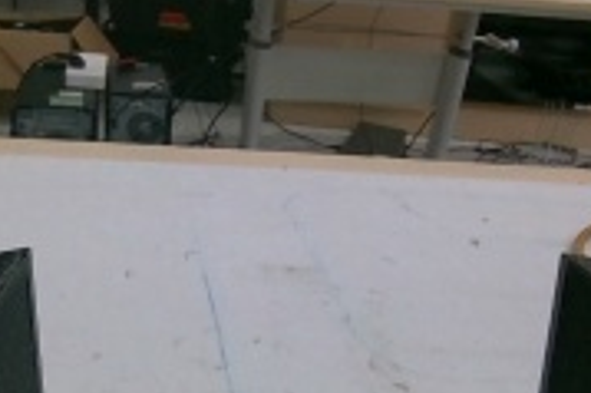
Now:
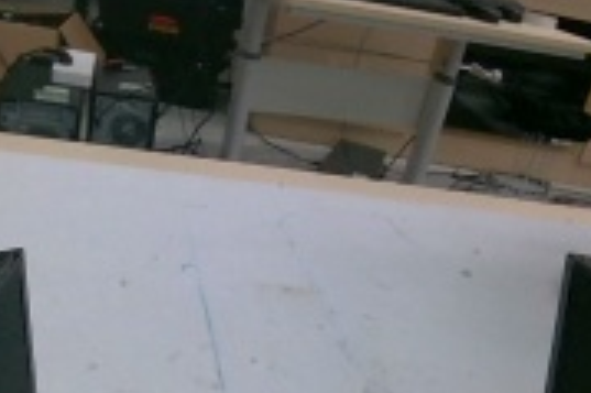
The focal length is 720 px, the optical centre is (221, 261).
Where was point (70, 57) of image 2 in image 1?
[83, 61]
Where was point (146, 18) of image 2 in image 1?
[157, 15]
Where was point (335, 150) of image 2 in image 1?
[354, 133]
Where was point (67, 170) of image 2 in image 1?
[72, 168]
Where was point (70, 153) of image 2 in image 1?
[77, 152]
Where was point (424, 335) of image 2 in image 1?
[430, 305]
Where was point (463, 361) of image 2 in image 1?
[470, 329]
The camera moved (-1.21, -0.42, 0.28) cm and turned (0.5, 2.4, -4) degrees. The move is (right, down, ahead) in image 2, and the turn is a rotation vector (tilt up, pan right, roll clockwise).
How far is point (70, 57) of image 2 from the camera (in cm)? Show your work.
In image 1: (83, 61)
Lens distortion: small
Without the rotation = (83, 61) rotated by (-0.5, -2.4, 4) degrees = (66, 56)
Parallax in x = 66 - 70 = -4 px, too small to triangulate
Depth: about 169.8 cm
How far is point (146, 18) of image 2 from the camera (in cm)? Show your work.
In image 1: (157, 15)
Lens distortion: small
Without the rotation = (157, 15) rotated by (-0.5, -2.4, 4) degrees = (144, 16)
Parallax in x = 144 - 146 = -2 px, too small to triangulate
Depth: about 269.3 cm
